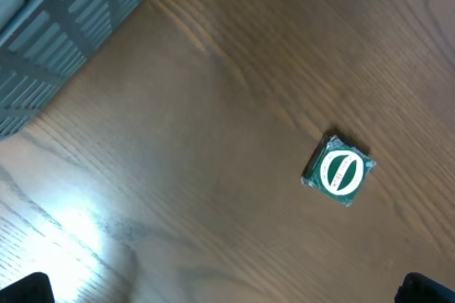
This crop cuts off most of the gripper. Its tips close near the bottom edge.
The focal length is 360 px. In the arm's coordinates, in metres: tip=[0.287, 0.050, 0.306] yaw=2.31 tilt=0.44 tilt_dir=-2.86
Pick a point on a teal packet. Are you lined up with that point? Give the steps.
Teal packet: pixel (337, 168)
Where the gripper would land: (163, 180)
Error right in the picture ≈ 0.198 m
Error up in the picture ≈ 0.015 m
Picture right, in the arm's axes = (cos(yaw), sin(yaw)) = (cos(2.31), sin(2.31)) = (-0.674, 0.739)
Picture up, in the arm's axes = (-sin(yaw), cos(yaw)) = (-0.739, -0.674)
Move = error right × picture right + error up × picture up = 0.198 × (-0.674, 0.739) + 0.015 × (-0.739, -0.674) = (-0.145, 0.136) m
Target = tip + move = (0.287, 0.050) + (-0.145, 0.136) = (0.142, 0.186) m
Length of the move = √((-0.145)² + 0.136²) = 0.199 m
Lined up (within 0.02 m)? 0.199 ≥ 0.02, so no
